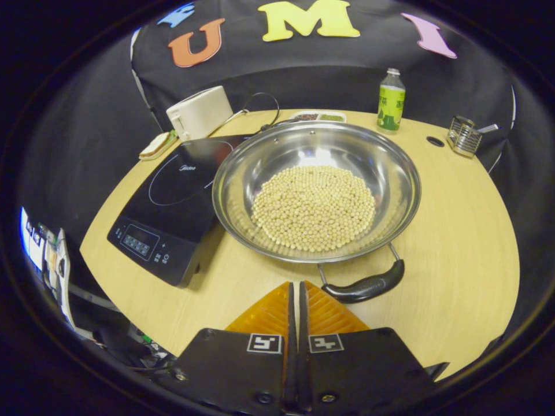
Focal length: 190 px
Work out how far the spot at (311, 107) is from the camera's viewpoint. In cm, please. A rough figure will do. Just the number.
63

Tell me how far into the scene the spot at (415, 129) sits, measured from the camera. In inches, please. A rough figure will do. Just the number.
15

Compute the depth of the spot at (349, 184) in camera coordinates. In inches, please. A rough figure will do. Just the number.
11

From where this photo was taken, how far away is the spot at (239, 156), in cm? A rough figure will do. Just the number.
29

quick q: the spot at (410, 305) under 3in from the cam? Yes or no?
No

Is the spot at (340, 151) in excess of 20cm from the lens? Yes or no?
Yes

